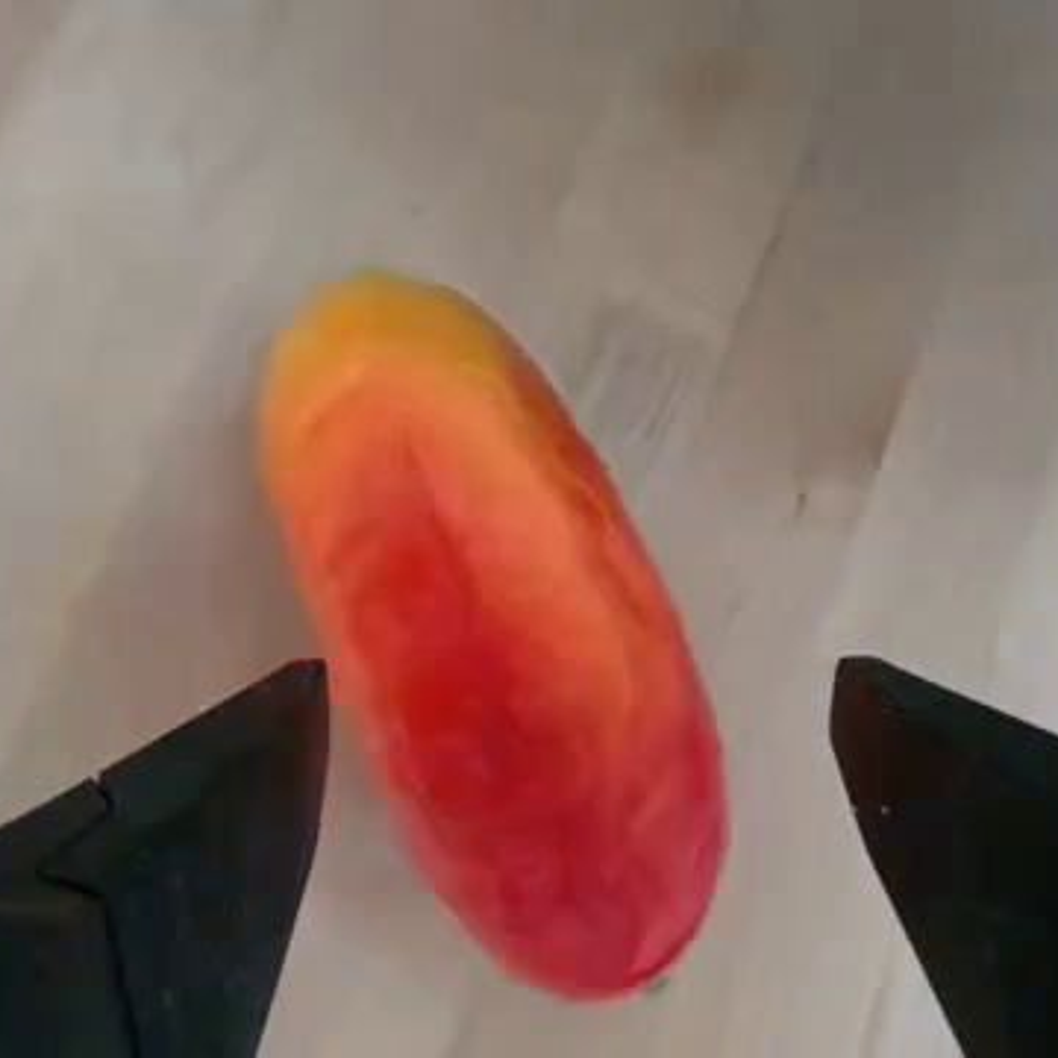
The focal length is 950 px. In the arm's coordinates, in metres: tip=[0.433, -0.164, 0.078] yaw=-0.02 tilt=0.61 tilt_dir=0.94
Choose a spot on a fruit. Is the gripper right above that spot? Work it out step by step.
Fruit: at (498, 630)
Going straight down, the gripper lands at: (513, 691)
Gap right in the image ≈ -0.002 m
Gap up in the image ≈ 0.008 m
Image right, in the arm's axes = (cos(yaw), sin(yaw)) = (cos(-0.02), sin(-0.02)) = (1.000, -0.020)
Image up, in the arm's axes = (-sin(yaw), cos(yaw)) = (0.020, 1.000)
Move = gap right * image right + gap up * image up = -0.002 * (1.000, -0.020) + 0.008 * (0.020, 1.000) = (-0.002, 0.008) m
Goal = tip + move = (0.433, -0.164) + (-0.002, 0.008) = (0.431, -0.156) m
Length of the move = sqrt((-0.002)^2 + 0.008^2) = 0.008 m
Lined up (within 0.02 m)? 0.008 < 0.02, so yes
